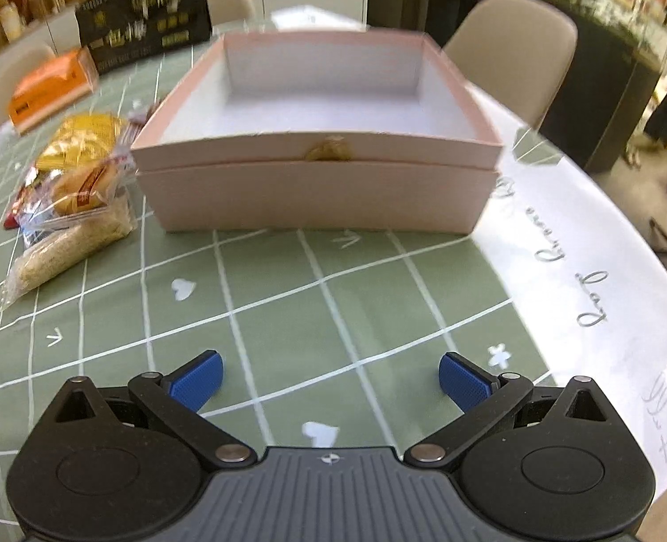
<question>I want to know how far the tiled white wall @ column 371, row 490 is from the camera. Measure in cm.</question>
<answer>No tiled white wall in view, so I can't say.</answer>
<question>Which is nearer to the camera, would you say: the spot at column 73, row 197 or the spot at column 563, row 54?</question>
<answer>the spot at column 73, row 197</answer>
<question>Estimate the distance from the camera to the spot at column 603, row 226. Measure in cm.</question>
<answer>around 18.4 cm</answer>
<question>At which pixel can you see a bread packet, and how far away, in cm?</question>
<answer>column 82, row 187, 16.2 cm</answer>
